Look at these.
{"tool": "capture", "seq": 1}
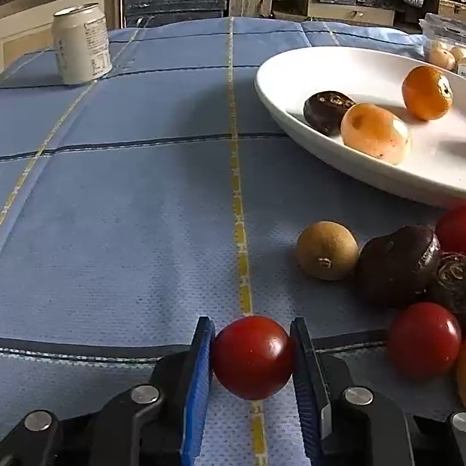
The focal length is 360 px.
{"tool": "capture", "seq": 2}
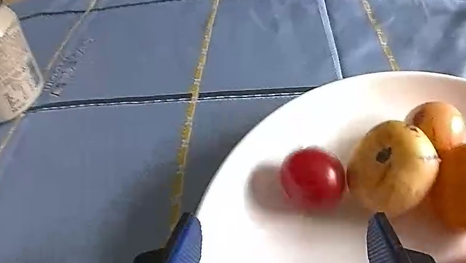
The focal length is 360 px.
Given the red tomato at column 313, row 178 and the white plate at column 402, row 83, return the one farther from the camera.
the white plate
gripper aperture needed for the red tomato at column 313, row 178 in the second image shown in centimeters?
3.1 cm
